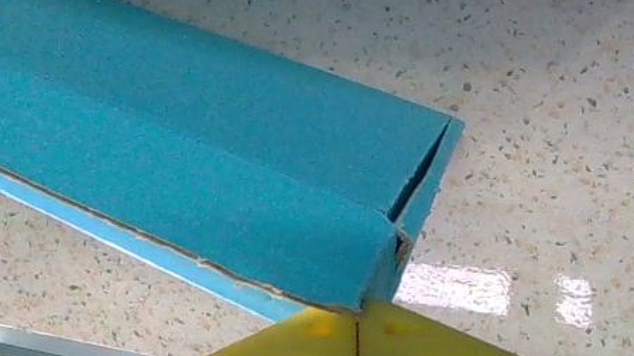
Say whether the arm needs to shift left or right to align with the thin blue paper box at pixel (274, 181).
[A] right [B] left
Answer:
[B] left
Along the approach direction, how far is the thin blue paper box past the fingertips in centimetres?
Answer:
2.6 cm
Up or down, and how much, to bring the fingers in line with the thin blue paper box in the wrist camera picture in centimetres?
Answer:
1.3 cm up
